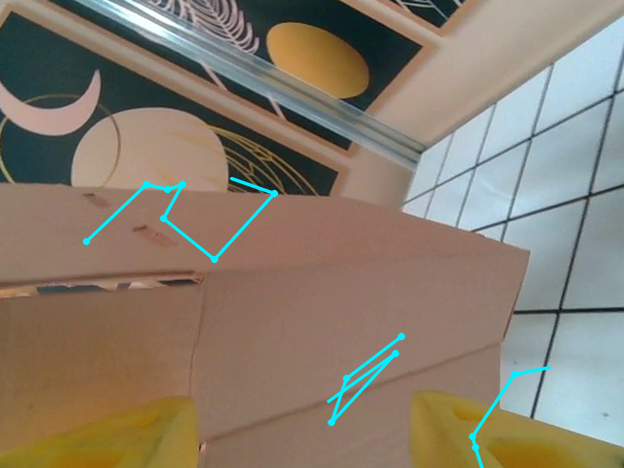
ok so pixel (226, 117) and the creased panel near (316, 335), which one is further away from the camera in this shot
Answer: Pixel (226, 117)
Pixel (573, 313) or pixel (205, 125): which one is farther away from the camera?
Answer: Pixel (205, 125)
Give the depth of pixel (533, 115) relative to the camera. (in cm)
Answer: About 53.0 centimetres
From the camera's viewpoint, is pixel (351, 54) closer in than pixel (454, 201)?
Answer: Nope
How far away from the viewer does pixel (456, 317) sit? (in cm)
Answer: About 16.6 centimetres
